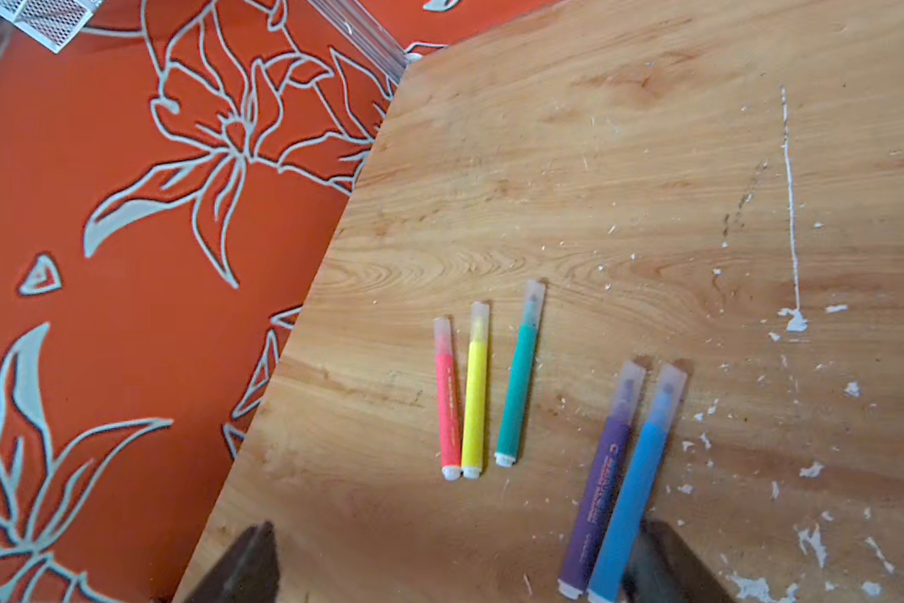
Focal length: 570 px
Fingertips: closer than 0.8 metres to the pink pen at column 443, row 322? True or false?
true
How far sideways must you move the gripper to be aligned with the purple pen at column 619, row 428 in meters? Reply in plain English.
Maybe 0.106 metres to the right.
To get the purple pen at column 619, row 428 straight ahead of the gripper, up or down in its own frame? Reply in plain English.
Move down.
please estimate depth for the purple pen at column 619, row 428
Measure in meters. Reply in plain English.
Estimated at 0.358 metres.
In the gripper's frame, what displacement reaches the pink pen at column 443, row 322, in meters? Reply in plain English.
Shift 0.006 metres to the left, 0.219 metres down and 0.367 metres forward.
